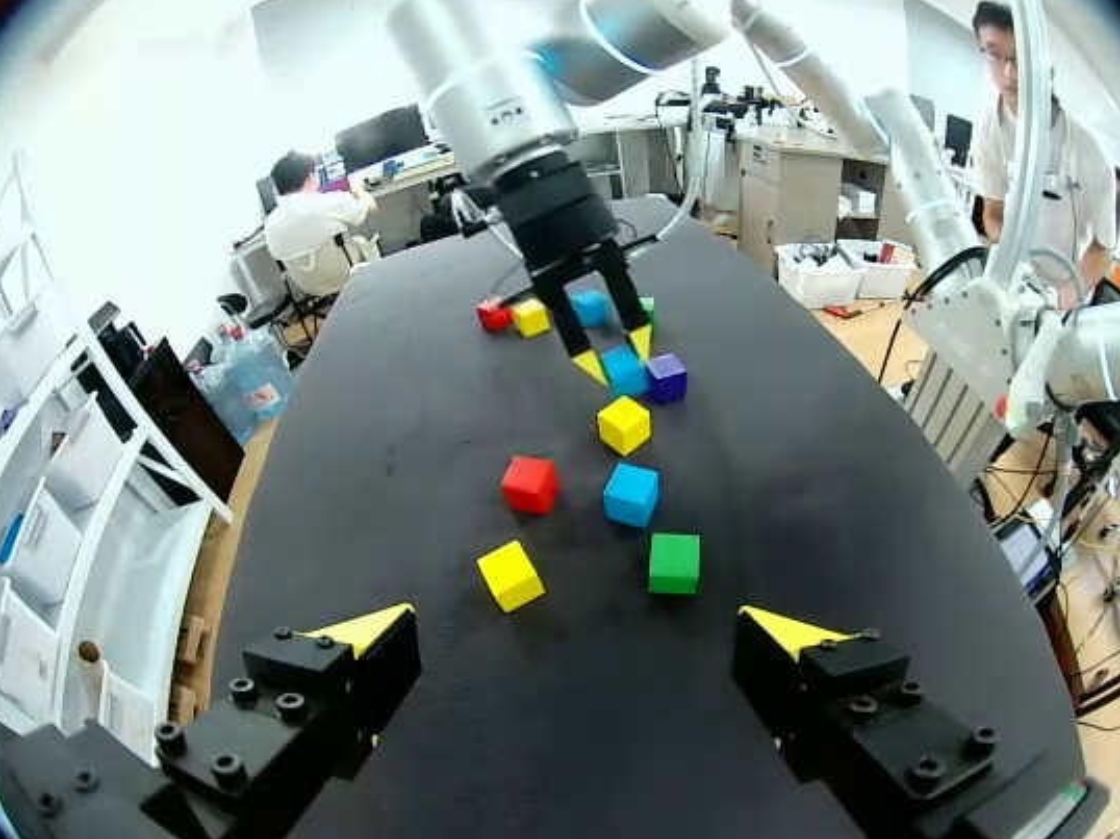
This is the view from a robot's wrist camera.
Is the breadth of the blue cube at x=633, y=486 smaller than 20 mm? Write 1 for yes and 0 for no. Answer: 0
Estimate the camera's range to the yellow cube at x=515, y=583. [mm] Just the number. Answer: 262
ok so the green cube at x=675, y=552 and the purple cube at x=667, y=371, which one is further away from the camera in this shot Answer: purple cube
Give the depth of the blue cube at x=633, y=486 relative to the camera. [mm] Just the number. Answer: 300
